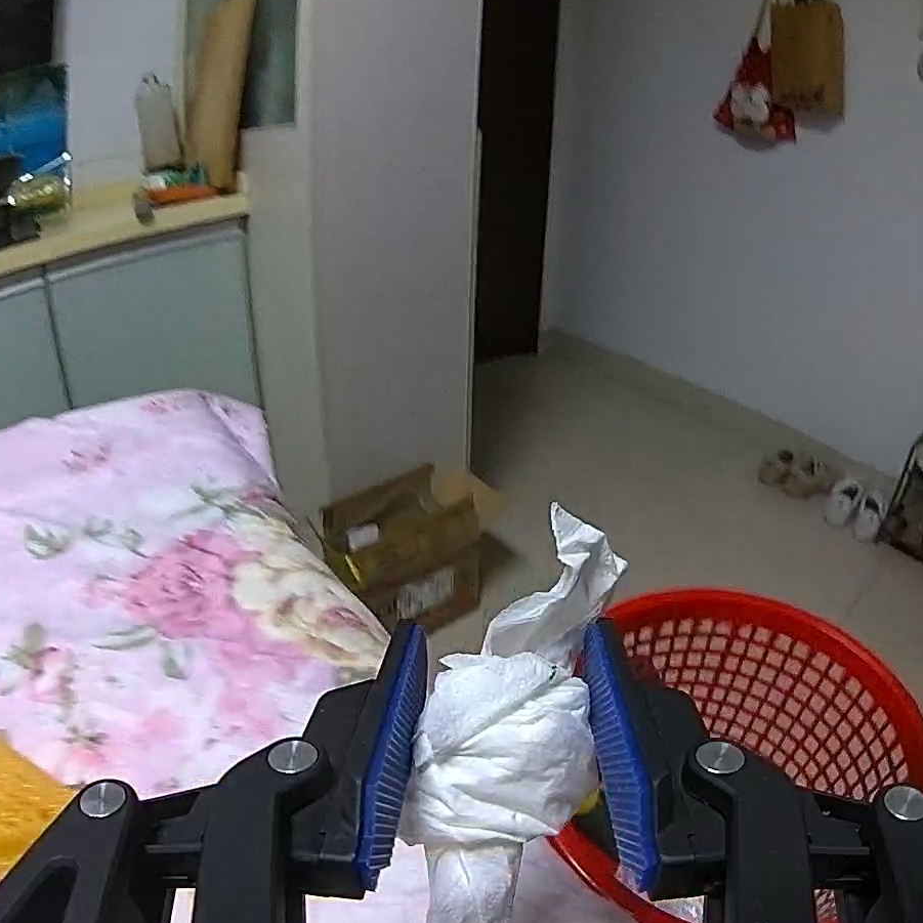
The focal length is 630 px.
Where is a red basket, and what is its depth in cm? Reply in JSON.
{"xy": [786, 685], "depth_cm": 32.8}
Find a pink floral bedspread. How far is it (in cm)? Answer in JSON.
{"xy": [102, 589], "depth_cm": 27.4}
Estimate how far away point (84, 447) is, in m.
0.399
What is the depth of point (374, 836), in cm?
6.6
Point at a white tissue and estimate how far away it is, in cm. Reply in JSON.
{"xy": [501, 746], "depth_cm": 9.7}
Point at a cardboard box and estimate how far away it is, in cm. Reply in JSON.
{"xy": [405, 542], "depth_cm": 107.0}
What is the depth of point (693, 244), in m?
1.889
